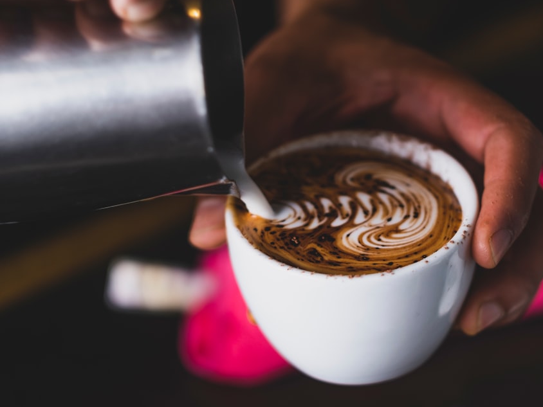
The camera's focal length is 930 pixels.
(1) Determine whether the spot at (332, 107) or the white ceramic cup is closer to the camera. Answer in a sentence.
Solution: Weighing the spot at (332, 107) against the white ceramic cup for camera distance, the nearer is the white ceramic cup.
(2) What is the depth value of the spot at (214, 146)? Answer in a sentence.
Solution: In this image, the depth of the spot at (214, 146) is roughly 291 millimetres.
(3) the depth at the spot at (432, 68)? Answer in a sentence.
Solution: The camera is separated from the spot at (432, 68) by 418 millimetres.
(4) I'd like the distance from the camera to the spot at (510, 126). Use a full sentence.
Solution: The distance between the camera and the spot at (510, 126) comes out to 366 millimetres.
